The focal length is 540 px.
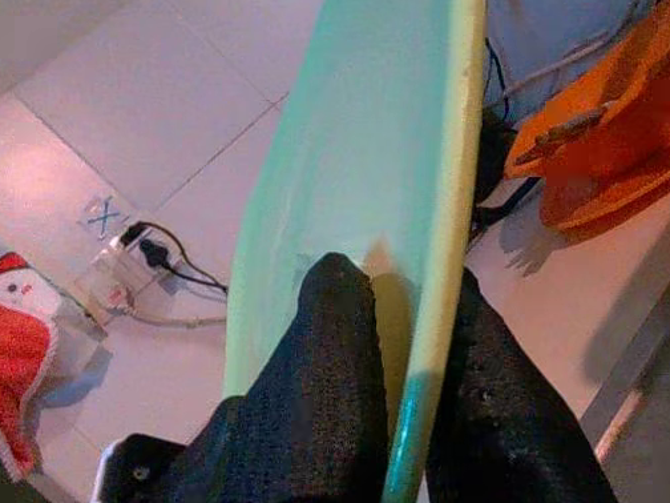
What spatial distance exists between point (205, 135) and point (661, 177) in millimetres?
677

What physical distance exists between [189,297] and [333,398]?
780 millimetres

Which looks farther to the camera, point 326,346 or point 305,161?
point 305,161

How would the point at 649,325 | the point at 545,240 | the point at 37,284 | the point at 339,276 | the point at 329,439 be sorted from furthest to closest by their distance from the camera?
the point at 37,284 > the point at 545,240 > the point at 649,325 > the point at 339,276 > the point at 329,439

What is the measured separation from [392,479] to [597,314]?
0.245 meters

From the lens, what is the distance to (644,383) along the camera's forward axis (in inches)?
8.31

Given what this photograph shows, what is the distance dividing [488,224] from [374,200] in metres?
0.483

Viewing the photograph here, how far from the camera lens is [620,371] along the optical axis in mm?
223

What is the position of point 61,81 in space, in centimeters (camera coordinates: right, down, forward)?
(-41.5, -25.8, 81.2)

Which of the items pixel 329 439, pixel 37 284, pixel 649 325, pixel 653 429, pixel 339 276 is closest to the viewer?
pixel 329 439

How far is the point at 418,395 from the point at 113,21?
92.7cm

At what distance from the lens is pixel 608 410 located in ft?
0.700

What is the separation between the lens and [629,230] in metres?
0.316

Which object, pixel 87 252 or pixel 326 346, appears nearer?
pixel 326 346

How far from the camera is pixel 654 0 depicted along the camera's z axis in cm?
44.2

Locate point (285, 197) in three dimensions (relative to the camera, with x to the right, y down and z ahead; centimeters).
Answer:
(-2.0, -2.2, 21.5)

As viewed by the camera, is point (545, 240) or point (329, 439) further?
point (545, 240)

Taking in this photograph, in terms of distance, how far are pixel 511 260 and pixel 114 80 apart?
0.673 metres

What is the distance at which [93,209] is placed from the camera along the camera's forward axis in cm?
79.3

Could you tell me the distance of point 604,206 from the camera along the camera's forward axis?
35.3 cm

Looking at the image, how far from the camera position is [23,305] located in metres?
0.715

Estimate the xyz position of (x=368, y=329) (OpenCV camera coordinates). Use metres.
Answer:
(0.005, 0.011, 0.074)

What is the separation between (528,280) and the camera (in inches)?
15.22
